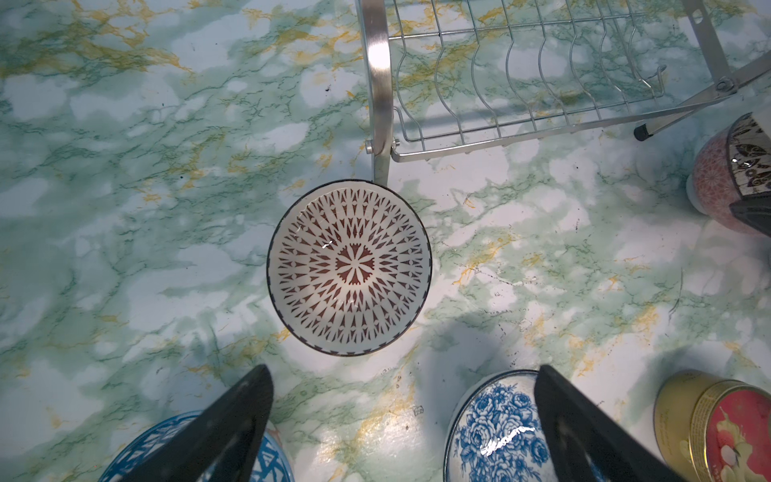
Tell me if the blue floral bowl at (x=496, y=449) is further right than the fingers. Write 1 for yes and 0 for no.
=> 1
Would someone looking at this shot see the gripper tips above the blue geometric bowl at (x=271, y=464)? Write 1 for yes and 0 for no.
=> 1.
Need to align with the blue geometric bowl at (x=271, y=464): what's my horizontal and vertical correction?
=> 7.9 cm to the left and 11.1 cm down, roughly.
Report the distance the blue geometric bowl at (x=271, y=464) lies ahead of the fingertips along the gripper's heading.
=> 2.5 cm or so.
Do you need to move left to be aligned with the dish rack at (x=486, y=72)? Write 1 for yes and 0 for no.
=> 0
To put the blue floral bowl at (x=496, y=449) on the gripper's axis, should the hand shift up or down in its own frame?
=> To aim directly at the blue floral bowl at (x=496, y=449), the end effector must shift, in its own frame, down.
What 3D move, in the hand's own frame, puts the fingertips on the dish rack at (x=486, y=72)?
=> In the gripper's frame, the offset from the fingertips to the dish rack at (x=486, y=72) is 9.8 cm to the right, 9.5 cm up and 27.7 cm forward.
